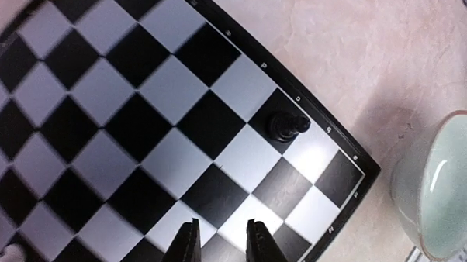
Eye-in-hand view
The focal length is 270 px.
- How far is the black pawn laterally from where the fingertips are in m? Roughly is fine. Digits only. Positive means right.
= 0.04
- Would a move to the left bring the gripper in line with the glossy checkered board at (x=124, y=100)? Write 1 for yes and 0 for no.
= 1
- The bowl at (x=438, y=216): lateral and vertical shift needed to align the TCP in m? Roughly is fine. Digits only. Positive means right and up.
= (0.20, -0.09)
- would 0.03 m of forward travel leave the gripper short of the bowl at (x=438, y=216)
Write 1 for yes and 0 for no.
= 1
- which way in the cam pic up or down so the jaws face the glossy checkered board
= up
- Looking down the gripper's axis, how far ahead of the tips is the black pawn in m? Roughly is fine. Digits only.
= 0.08
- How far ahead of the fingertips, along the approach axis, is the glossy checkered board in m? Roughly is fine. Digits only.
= 0.08
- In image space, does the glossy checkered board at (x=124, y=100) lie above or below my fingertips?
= above
